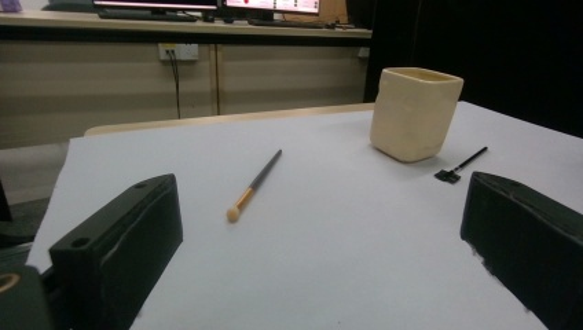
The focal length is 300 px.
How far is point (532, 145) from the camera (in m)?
0.50
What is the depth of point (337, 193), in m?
0.32
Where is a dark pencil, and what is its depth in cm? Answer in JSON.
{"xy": [234, 212], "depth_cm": 26.9}
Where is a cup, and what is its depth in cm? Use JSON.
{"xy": [418, 96], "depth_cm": 35.5}
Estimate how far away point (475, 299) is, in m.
0.21
